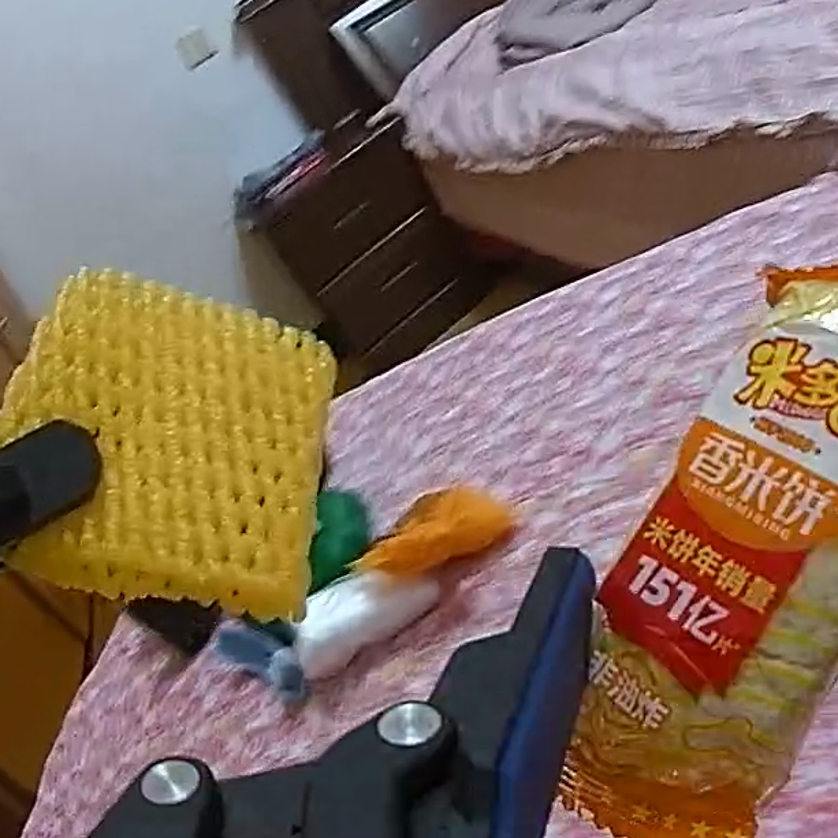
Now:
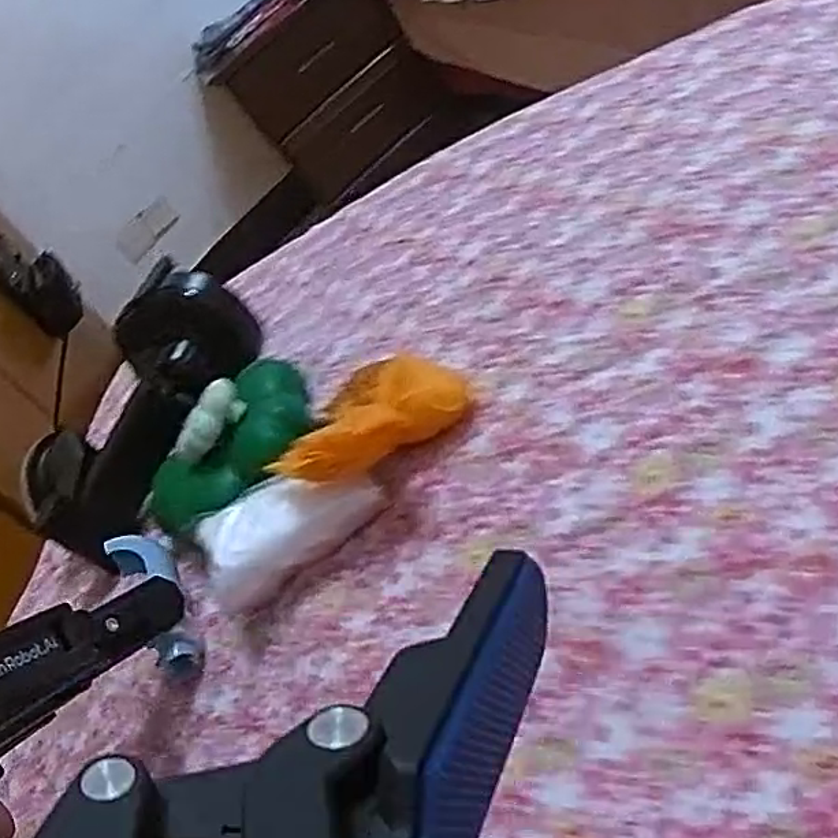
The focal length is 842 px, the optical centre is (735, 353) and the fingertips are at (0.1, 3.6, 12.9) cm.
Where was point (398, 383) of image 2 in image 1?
[454, 506]
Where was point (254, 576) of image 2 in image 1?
[330, 649]
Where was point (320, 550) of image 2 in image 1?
[386, 632]
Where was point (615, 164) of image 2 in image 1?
[629, 343]
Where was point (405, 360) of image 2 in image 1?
[459, 490]
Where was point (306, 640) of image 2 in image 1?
[373, 699]
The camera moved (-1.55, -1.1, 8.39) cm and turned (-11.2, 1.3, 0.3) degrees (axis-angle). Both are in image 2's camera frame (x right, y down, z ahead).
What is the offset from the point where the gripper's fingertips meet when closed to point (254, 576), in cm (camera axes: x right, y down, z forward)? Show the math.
Match in image 1: (330, 649)
Lens distortion: too large to triangulate
Depth: about 24.1 cm
Right of the camera: about -16.1 cm
Down from the camera: about 7.5 cm
Offset = (right, down, depth) - fingertips = (-16.1, 7.5, 24.1) - (0.1, 3.6, 12.9) = (-16.2, 3.9, 11.2) cm
Would closing now pinch that exact spot? no
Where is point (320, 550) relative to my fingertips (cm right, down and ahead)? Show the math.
Match in image 1: (386, 632)
Lens distortion: too large to triangulate
Depth: about 25.5 cm
Right of the camera: about -14.1 cm
Down from the camera: about 6.7 cm
Offset = (right, down, depth) - fingertips = (-14.1, 6.7, 25.5) - (0.1, 3.6, 12.9) = (-14.2, 3.1, 12.6) cm
Would closing now pinch that exact spot? no
